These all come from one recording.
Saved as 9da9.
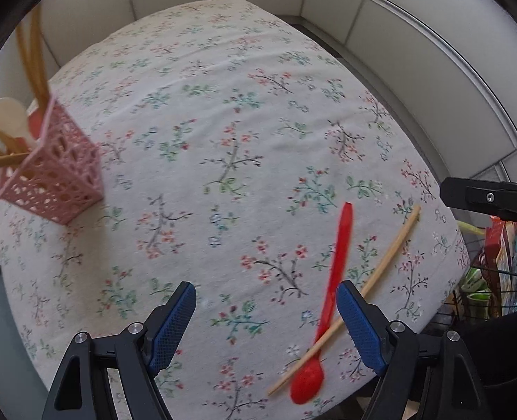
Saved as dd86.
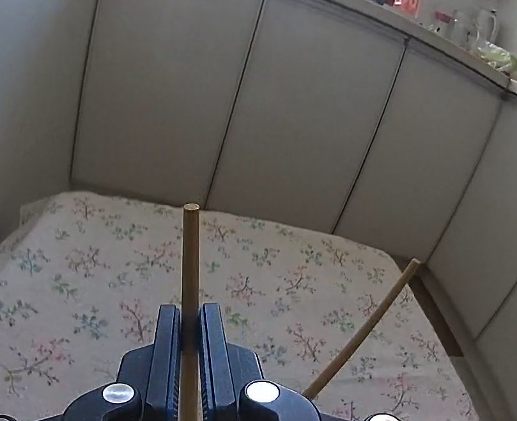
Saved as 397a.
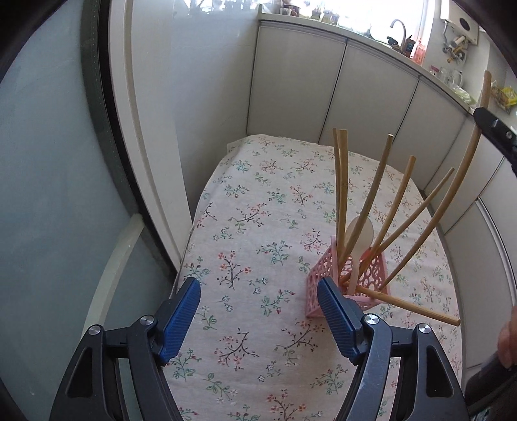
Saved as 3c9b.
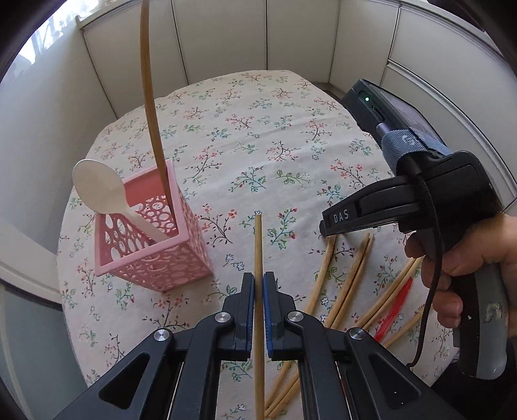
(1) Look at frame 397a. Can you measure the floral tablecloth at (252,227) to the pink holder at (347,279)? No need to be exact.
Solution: About 181 mm
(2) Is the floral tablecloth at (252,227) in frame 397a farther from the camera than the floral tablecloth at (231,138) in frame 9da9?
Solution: Yes
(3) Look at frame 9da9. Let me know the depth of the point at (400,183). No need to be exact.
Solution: About 205 mm
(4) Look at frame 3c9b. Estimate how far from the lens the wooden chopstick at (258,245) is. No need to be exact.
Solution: About 154 mm
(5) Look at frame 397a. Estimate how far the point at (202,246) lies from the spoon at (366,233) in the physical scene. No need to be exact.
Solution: About 226 mm
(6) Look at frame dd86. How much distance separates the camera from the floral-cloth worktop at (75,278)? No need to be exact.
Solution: About 415 mm
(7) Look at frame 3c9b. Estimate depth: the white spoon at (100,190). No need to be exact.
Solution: About 117 mm
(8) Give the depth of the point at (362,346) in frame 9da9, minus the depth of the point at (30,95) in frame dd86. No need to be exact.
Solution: -552 mm
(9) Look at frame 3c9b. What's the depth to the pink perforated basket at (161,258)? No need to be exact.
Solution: About 131 mm
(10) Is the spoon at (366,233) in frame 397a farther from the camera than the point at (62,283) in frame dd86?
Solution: No
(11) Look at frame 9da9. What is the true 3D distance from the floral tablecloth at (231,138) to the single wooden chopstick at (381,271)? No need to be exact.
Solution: About 192 mm
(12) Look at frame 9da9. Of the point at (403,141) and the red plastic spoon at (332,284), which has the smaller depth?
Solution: The red plastic spoon at (332,284)
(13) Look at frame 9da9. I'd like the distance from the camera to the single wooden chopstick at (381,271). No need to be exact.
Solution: About 171 mm
